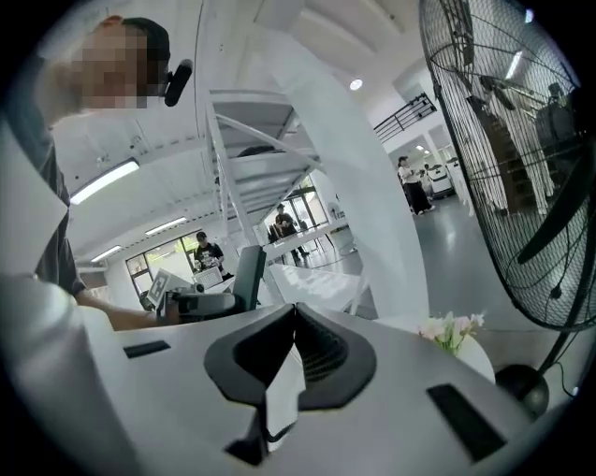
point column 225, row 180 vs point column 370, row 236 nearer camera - Point column 225, row 180
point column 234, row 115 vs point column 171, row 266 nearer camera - Point column 234, row 115
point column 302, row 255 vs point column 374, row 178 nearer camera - Point column 374, row 178
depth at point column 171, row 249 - 147.1in
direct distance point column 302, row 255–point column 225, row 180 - 131.4in
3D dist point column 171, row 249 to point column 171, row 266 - 21.8in
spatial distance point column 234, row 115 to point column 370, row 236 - 40.7in
